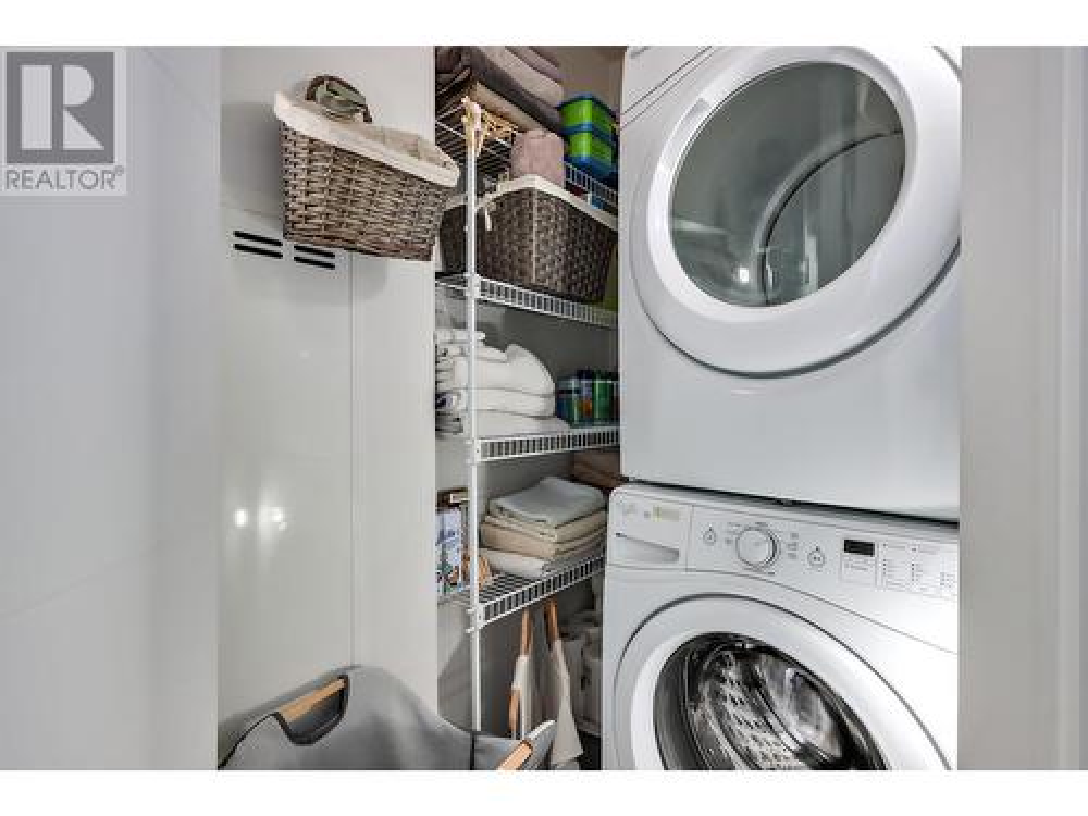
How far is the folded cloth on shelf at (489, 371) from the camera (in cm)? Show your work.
Endpoints: (435, 371), (551, 376)
Real size ≈ 28.5 cm
Apparent size = √((551 − 435)² + (376 − 371)²) = 116 px
Focal length ≈ 530 px
Depth = focal length × real size ÷ apparent size = 530 × 28.5 ÷ 116 = 130.2 cm
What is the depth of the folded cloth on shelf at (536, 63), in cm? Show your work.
Endpoints: (507, 46), (561, 81)
Real size ≈ 17.3 cm
Apparent size = √((561 − 507)² + (81 − 46)²) = 64 px
Depth = focal length × real size ÷ apparent size = 530 × 17.3 ÷ 64 = 143.3 cm
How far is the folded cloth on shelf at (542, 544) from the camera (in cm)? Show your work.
Endpoints: (480, 536), (601, 542)
Real size ≈ 32.3 cm
Apparent size = √((601 − 480)² + (542 − 536)²) = 121 px
Depth = focal length × real size ÷ apparent size = 530 × 32.3 ÷ 121 = 141.5 cm
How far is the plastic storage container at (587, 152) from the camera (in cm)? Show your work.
Endpoints: (565, 155), (617, 155)
Real size ≈ 14.5 cm
Apparent size = 617 − 565 = 52 px
Depth = focal length × real size ÷ apparent size = 530 × 14.5 ÷ 52 = 147.8 cm
